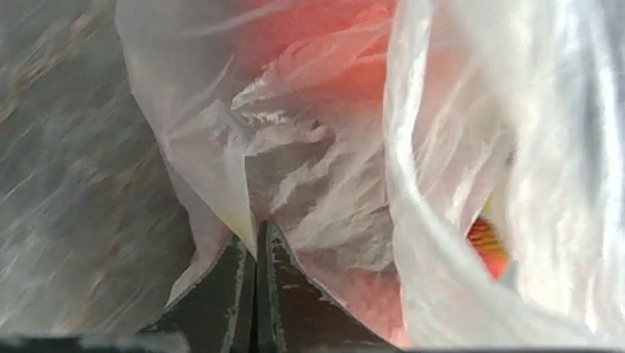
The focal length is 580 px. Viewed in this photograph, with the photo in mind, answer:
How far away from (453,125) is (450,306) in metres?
0.055

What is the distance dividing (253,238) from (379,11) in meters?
0.087

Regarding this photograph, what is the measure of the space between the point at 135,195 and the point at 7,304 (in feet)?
0.163

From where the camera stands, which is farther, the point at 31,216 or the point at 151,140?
the point at 151,140

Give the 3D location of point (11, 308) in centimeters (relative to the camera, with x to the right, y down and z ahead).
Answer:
(-8.8, 3.9, 16.5)

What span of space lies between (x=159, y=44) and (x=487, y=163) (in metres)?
0.106

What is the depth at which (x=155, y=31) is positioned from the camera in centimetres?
16.4

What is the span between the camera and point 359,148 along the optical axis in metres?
0.175

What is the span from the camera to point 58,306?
176mm

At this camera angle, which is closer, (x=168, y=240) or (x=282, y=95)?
(x=282, y=95)

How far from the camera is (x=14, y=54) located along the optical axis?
0.488 ft

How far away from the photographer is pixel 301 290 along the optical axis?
0.097 m

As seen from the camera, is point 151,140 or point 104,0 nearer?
point 104,0

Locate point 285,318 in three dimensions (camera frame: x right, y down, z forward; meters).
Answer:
(-0.004, 0.021, 0.085)

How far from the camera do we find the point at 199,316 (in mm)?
85

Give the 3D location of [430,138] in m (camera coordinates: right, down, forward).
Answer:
(0.036, -0.012, 0.181)

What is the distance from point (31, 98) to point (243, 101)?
59 millimetres

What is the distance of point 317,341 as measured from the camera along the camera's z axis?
0.077 metres

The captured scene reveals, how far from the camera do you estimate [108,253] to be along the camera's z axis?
0.605ft

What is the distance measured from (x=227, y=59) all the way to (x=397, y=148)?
5.7 centimetres

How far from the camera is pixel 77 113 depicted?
0.165 meters
